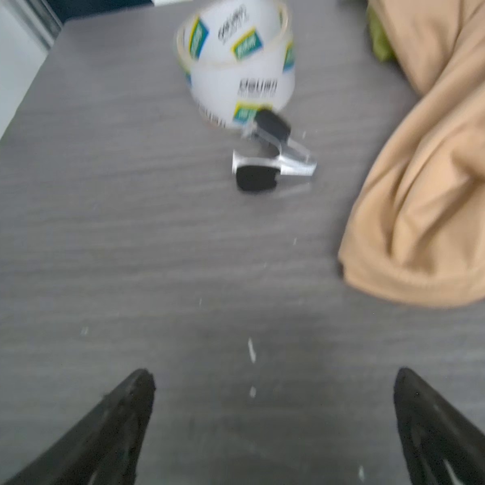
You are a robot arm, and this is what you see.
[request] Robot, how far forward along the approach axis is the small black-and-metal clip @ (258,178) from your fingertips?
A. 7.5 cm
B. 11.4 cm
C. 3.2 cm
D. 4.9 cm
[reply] B. 11.4 cm
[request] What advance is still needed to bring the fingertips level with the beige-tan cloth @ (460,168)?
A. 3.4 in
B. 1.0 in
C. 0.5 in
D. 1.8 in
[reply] A. 3.4 in
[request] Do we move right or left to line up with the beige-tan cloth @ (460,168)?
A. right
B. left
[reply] A. right
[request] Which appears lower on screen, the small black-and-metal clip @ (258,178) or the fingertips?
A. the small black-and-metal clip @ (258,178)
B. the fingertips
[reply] B. the fingertips
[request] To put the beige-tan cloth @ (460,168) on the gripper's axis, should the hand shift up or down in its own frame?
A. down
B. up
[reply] B. up
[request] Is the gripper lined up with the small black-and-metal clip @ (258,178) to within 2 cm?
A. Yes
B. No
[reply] B. No
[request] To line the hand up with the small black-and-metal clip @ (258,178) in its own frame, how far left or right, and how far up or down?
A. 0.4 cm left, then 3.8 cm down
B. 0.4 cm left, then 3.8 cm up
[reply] B. 0.4 cm left, then 3.8 cm up
